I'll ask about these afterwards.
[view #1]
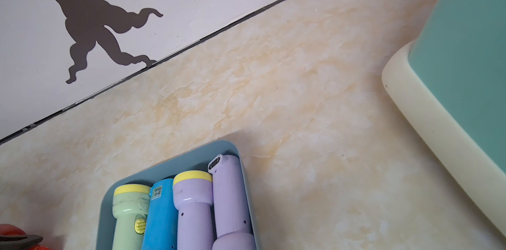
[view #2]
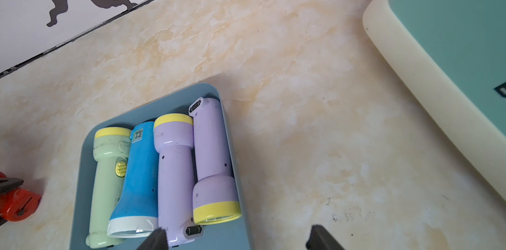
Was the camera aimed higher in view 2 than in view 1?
no

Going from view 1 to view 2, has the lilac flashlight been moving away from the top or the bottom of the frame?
the bottom

